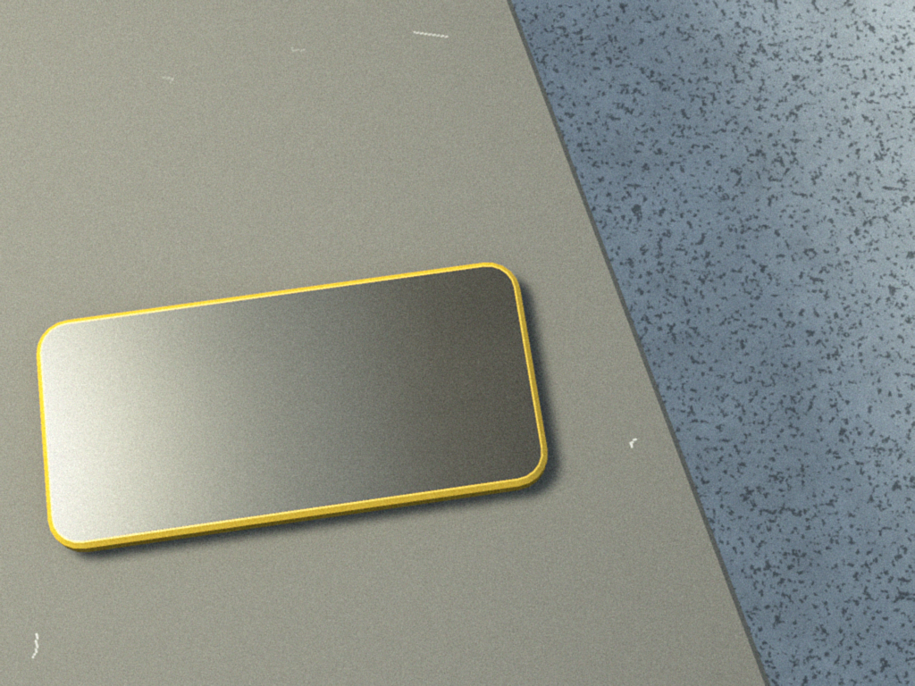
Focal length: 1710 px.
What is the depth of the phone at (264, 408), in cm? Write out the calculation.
Actual span ≈ 15.2 cm
Edges: (43, 441), (534, 370)
Span in pixels = √((534 - 43)² + (441 - 370)²) = 496 px
Distance = focal length × actual span / span in pixels = 1710 × 15.2 / 496 = 52.4 cm
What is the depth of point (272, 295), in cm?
53.7
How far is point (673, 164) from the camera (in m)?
1.223
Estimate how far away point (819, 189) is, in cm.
121.6
